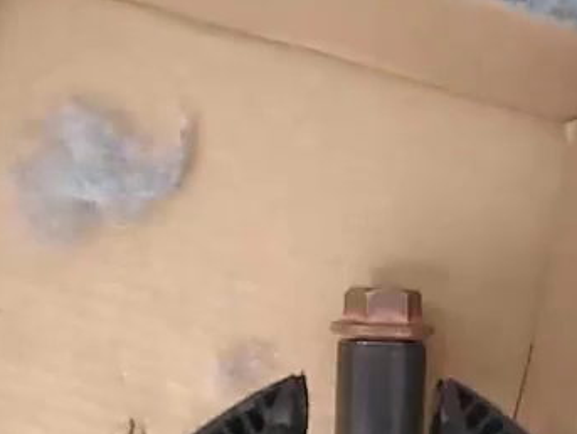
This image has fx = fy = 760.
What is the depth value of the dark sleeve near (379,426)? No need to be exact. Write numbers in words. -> thirteen centimetres
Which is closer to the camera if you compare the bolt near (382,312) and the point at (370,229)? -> the bolt near (382,312)
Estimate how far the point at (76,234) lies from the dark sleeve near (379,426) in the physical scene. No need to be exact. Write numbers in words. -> eight centimetres
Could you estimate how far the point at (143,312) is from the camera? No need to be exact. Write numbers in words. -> seventeen centimetres
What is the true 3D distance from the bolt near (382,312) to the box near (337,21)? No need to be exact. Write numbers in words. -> six centimetres
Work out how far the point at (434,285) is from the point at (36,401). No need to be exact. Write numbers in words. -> nine centimetres
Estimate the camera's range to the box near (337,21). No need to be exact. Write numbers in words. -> fifteen centimetres
